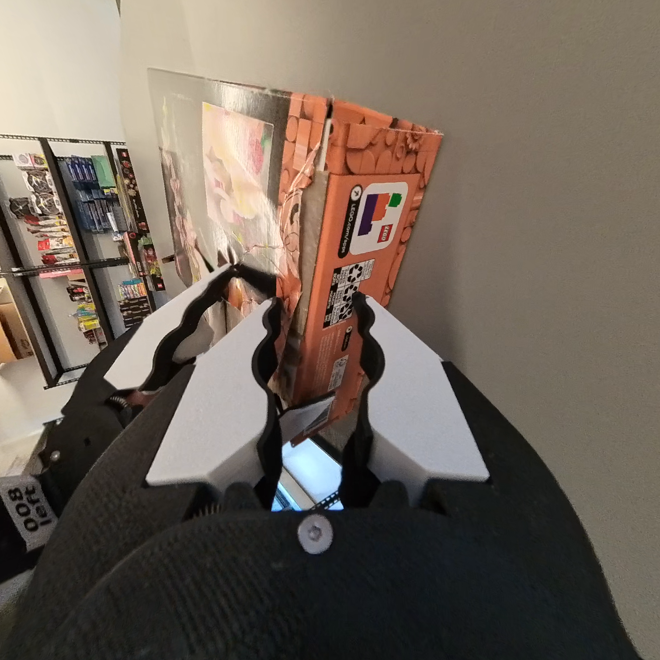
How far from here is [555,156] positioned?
10.0 cm

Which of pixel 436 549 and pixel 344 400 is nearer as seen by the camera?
pixel 436 549

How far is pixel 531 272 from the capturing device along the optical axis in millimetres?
114

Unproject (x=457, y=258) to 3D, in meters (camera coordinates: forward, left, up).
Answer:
(0.136, -0.057, 0.032)

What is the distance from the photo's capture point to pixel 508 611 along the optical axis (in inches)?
1.70

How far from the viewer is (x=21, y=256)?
3.15 meters

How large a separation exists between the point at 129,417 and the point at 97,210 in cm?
433.5

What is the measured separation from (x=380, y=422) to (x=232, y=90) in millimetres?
160

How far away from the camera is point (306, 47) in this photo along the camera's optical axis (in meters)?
0.18

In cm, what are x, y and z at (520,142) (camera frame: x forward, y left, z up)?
(10.6, -6.7, 6.6)

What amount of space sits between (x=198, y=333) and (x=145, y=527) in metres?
0.17

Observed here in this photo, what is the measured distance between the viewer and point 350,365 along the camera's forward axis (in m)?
0.18

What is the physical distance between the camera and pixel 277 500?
90.29 inches

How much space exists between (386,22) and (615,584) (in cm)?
25.1

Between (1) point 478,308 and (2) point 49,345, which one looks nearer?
(1) point 478,308

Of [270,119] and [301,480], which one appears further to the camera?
[301,480]

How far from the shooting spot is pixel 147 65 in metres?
0.63

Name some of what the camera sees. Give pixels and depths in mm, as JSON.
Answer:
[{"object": "wall", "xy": [522, 165], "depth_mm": 107}]
